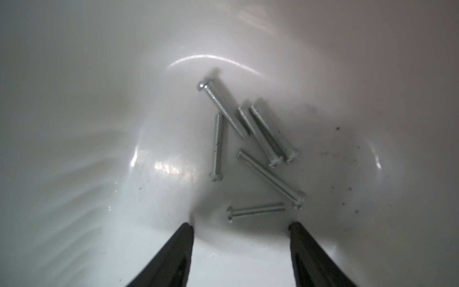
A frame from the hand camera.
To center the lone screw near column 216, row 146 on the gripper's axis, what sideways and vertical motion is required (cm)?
Move the gripper 0.8 centimetres left and 4.8 centimetres up.

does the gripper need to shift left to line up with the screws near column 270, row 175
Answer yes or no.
no

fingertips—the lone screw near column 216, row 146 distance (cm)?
That's about 5.0 centimetres.

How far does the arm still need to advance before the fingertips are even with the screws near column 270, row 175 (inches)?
About 0.3 inches, forward only.

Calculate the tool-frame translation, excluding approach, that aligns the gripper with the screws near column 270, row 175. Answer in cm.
The sideways and vertical offset from the gripper's axis to the screws near column 270, row 175 is 2.0 centimetres right and 3.4 centimetres up.

